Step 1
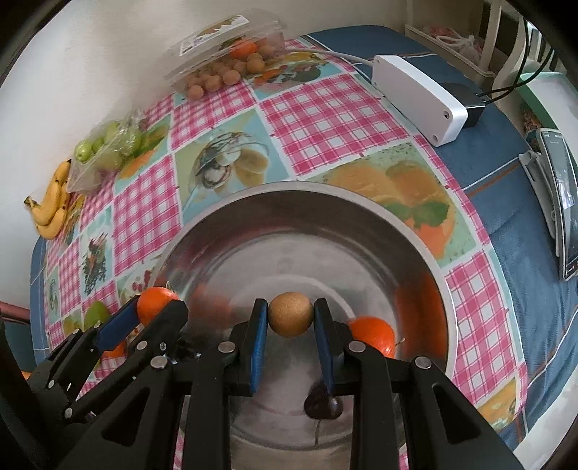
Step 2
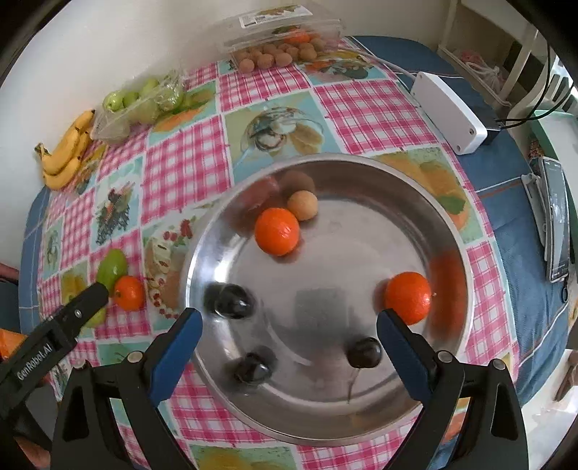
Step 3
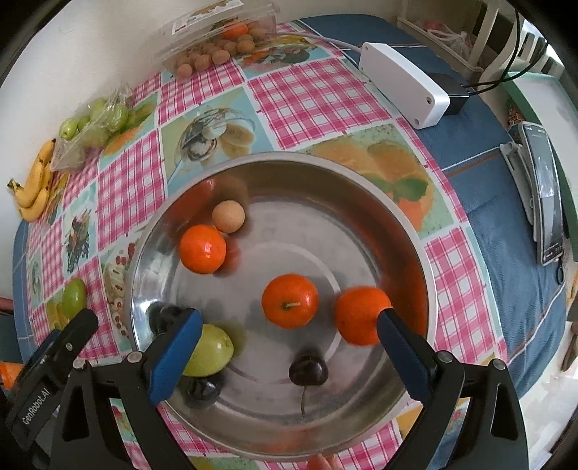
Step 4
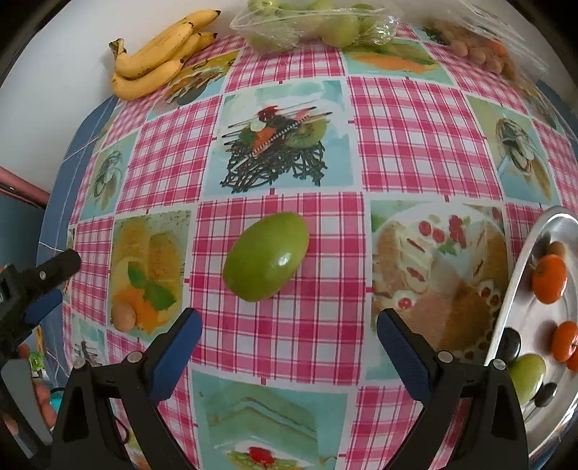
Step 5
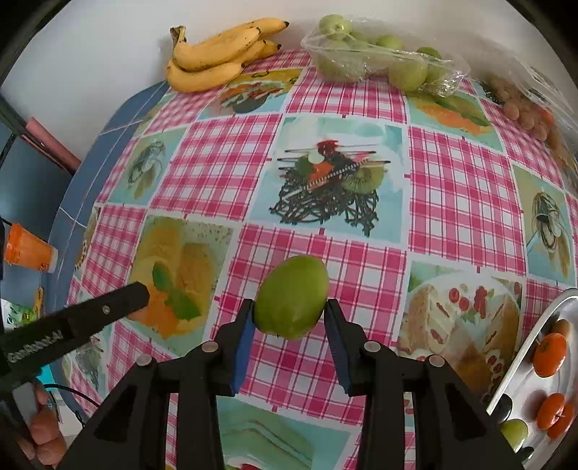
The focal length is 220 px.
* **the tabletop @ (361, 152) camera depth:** 16.5 cm
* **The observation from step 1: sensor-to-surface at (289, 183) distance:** 15.0 cm
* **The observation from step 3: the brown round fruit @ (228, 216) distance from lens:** 15.9 cm
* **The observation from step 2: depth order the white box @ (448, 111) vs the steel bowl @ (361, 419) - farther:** The white box
